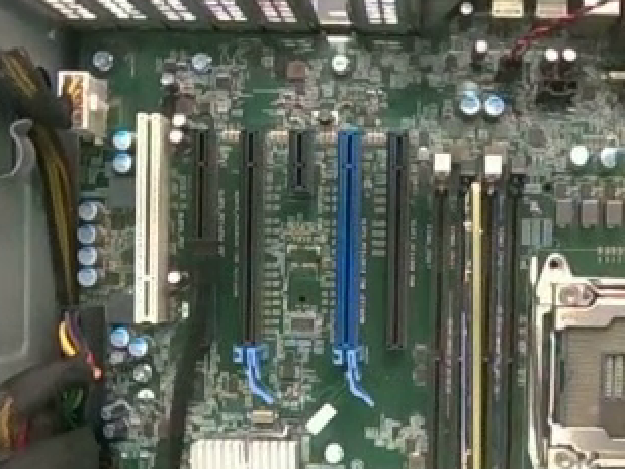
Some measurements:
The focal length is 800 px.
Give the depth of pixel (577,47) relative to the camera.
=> 33.0 centimeters
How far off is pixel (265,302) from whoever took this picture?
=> 34.4 centimeters
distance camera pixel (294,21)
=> 33.3 centimeters
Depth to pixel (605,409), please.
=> 31.8 centimeters
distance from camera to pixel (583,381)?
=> 32.0 centimeters
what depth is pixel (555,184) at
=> 32.8 centimeters
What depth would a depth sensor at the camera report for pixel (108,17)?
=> 34.2 centimeters
